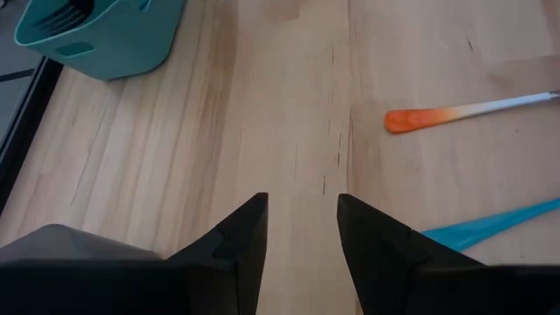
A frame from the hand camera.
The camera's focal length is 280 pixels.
Suppose the orange-handled fork at pixel (405, 121) and the dark metal fork at pixel (68, 17) were shifted, keeping their distances from the camera, so it looked straight through both. Which would be in front, the orange-handled fork at pixel (405, 121) or the dark metal fork at pixel (68, 17)? -> The orange-handled fork
If the two objects were slid sideways until they lined up along the camera's line of sight, which would block the other from view, the dark metal fork at pixel (68, 17) or the orange-handled fork at pixel (405, 121)? -> The orange-handled fork
If x increases rightward in the image, is the image x of the orange-handled fork at pixel (405, 121) minus the image x of the dark metal fork at pixel (68, 17) positive or negative? -> Positive
In Hebrew reading order, which of the dark metal fork at pixel (68, 17) or the orange-handled fork at pixel (405, 121) would be read last? -> The dark metal fork
